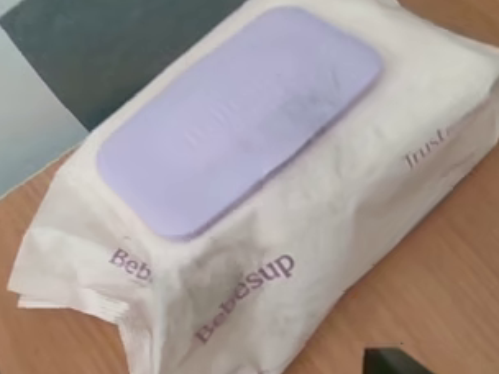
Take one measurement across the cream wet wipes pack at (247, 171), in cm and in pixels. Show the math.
Real size ≈ 12.1 cm
Edges: (152, 82), (360, 278)
Apparent size = √((360 − 152)² + (278 − 82)²) = 286 px
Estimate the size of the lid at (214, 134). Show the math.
Real size ≈ 11.0 cm
Edges: (130, 207), (339, 28)
Apparent size = √((339 − 130)² + (207 − 28)²) = 275 px
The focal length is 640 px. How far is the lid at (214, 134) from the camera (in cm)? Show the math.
Depth = focal length × real size ÷ apparent size = 640 × 11.0 ÷ 275 = 25.6 cm
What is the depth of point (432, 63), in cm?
24.5
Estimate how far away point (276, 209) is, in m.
0.232
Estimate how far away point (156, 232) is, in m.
0.227
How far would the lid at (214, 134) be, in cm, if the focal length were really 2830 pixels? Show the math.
Depth = focal length × real size ÷ apparent size = 2830 × 11.0 ÷ 275 = 113.2 cm
